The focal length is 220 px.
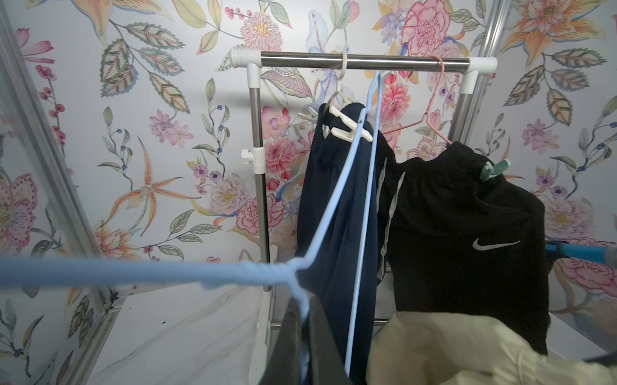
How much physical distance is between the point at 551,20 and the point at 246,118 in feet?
2.831

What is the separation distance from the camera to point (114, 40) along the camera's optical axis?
1.450ft

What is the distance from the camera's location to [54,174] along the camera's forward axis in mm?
468

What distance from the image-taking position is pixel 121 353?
466 mm

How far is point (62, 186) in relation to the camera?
19.01 inches

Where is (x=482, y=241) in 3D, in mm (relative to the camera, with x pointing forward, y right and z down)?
(357, 293, 83)

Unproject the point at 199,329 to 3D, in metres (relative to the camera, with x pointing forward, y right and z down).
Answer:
(0.517, -0.254, 0.319)

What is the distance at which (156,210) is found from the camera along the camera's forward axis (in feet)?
1.926

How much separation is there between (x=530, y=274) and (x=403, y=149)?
52.8 cm

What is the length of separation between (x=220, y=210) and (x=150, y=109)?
0.296 metres

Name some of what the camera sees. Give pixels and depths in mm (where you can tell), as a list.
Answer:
- white clip (341,133): 288 mm
- teal clip (496,168): 334 mm
- blue hanger (133,271)

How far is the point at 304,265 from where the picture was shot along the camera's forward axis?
7.9 cm

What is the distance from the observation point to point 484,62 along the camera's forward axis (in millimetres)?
378

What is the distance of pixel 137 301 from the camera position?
1.892 ft

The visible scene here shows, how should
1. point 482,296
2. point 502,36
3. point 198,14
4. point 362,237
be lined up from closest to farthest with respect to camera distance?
point 362,237 < point 482,296 < point 198,14 < point 502,36

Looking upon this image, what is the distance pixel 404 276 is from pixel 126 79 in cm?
73.9

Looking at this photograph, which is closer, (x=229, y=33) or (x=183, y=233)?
(x=229, y=33)

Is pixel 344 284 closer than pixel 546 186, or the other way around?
pixel 344 284
